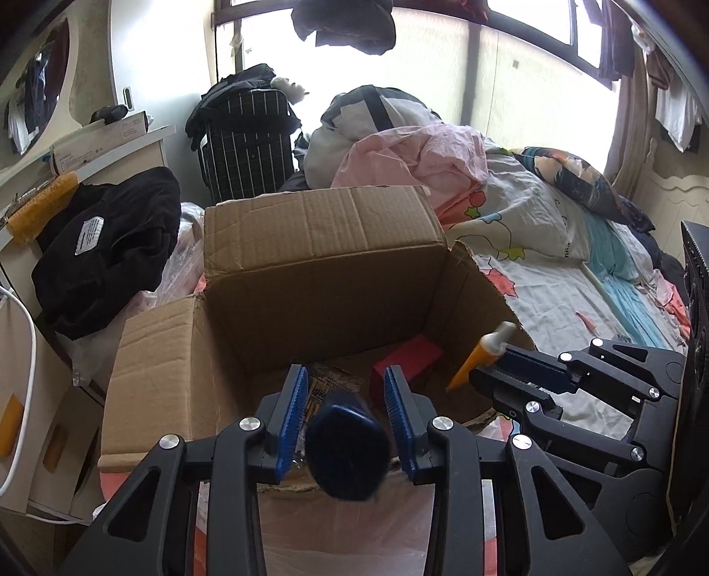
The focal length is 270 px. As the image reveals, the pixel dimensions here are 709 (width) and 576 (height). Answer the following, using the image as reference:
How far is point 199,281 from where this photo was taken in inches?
15.90

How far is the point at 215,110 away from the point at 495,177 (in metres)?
0.797

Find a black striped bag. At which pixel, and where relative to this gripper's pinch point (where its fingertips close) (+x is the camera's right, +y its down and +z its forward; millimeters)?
[248,146], offset (-296, -522, 578)

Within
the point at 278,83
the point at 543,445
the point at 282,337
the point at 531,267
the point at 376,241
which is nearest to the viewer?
the point at 543,445

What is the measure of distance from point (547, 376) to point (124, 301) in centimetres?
37.3

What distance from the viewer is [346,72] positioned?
0.948 meters

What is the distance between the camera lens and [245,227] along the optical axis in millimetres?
230

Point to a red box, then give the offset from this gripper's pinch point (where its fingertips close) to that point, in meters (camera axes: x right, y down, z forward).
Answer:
(408,359), offset (0.063, 0.019, 0.129)

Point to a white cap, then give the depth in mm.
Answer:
[492,341], 138 mm

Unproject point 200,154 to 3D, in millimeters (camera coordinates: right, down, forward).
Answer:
(-478, -499, 720)

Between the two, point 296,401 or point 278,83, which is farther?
point 278,83

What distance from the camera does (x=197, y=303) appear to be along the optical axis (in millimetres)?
201

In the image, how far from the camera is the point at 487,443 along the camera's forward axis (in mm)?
70

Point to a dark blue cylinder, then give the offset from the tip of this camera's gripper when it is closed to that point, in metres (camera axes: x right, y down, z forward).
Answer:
(346,447), offset (0.001, 0.016, -0.043)

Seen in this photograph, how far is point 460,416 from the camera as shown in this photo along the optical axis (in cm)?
26.2

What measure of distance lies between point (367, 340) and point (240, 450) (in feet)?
0.899

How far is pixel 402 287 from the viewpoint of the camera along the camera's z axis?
0.280m

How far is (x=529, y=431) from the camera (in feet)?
0.299

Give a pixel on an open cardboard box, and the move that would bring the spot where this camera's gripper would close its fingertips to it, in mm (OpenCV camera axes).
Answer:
(310, 248), offset (-29, -83, 102)

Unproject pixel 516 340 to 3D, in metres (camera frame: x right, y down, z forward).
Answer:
(0.143, 0.030, 0.193)

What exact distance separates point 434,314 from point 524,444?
260mm

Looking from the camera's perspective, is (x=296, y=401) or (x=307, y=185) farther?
(x=307, y=185)
